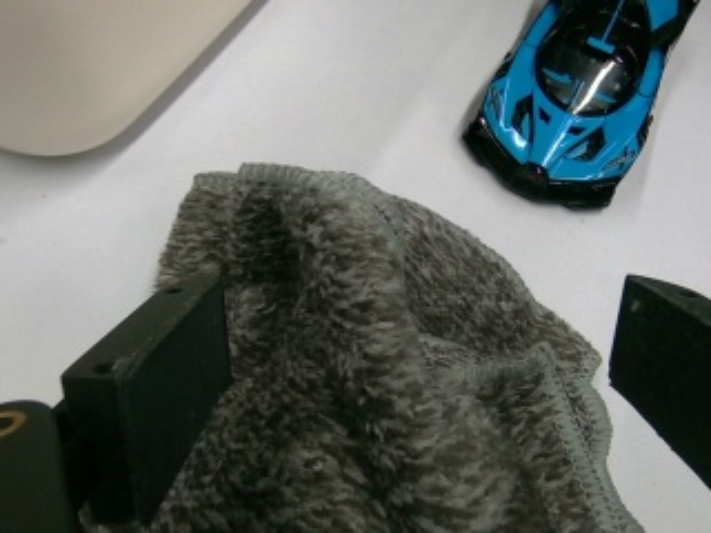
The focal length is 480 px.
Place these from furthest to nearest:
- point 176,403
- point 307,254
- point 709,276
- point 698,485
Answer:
point 709,276
point 698,485
point 307,254
point 176,403

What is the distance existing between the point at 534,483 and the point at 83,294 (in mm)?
148

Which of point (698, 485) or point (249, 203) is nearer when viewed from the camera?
point (249, 203)

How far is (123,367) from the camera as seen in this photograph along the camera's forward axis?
62mm

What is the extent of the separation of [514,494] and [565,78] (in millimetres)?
174

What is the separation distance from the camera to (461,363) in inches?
5.26

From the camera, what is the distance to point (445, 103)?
0.220 m

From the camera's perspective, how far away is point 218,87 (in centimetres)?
21.4

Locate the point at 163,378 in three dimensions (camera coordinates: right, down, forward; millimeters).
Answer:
(-27, 16, 70)

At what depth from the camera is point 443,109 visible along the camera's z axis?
21.8 centimetres

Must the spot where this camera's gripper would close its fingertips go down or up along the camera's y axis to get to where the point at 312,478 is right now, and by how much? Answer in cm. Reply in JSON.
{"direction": "down", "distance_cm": 3.3}

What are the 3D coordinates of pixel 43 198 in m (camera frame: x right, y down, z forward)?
(-0.114, -0.025, 0.180)

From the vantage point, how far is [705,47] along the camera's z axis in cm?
25.7

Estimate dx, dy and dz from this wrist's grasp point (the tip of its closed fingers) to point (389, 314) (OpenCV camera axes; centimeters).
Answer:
(-0.8, 0.2, -2.0)

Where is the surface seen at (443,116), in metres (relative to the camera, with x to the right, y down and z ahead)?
(0.040, -0.068, 0.216)

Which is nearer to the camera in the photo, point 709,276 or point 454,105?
point 709,276

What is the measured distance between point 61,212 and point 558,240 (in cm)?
18.8

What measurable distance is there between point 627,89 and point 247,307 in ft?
0.594

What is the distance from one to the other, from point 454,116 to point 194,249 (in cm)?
13.0

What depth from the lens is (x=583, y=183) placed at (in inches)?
7.29

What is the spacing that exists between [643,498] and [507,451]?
0.270ft

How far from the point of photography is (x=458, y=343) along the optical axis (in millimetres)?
145

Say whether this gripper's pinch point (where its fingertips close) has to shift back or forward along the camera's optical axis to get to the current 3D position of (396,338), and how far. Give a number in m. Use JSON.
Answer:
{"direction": "back", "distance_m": 0.021}

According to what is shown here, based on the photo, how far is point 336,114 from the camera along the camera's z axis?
8.32 inches

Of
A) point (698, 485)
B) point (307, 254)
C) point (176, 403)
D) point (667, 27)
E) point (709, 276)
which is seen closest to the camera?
point (176, 403)

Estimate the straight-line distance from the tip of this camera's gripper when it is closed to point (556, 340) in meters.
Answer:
0.069

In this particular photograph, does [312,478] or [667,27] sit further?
[667,27]
